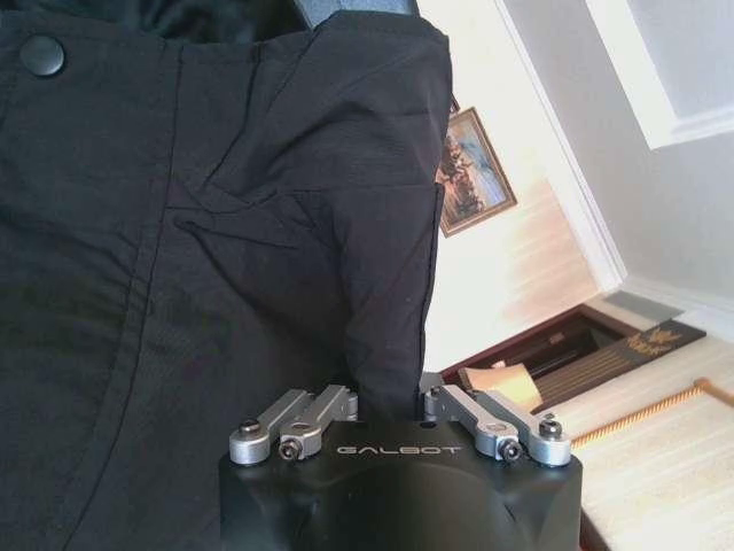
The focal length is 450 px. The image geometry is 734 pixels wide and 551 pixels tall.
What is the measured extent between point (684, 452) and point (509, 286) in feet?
6.455

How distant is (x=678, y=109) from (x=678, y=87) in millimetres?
121

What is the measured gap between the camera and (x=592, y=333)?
3441 millimetres

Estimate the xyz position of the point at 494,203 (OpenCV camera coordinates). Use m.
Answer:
(1.049, -0.589, 3.521)

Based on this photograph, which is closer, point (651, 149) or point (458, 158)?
point (651, 149)

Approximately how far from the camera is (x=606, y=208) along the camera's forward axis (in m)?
3.345

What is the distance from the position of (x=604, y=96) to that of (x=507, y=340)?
6.222 feet

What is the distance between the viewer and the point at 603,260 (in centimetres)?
354.8

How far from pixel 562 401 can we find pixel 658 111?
1665 mm

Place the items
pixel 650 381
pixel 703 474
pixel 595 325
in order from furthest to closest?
pixel 595 325 → pixel 650 381 → pixel 703 474

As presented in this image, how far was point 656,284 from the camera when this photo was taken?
10.272 ft

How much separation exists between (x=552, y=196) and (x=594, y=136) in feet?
2.012

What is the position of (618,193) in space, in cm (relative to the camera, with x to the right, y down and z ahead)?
(176.6, -58.6, 305.3)

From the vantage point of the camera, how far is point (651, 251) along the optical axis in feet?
9.912

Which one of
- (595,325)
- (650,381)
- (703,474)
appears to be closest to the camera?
(703,474)

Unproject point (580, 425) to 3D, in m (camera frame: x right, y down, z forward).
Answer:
(1.096, 0.731, 2.221)

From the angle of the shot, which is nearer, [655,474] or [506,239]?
[655,474]

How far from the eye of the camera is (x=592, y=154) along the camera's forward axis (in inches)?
123.39

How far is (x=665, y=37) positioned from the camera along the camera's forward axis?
2.168m

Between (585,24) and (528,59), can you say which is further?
(528,59)

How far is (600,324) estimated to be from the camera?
3182mm

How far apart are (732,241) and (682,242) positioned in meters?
0.391

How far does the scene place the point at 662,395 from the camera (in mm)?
2135
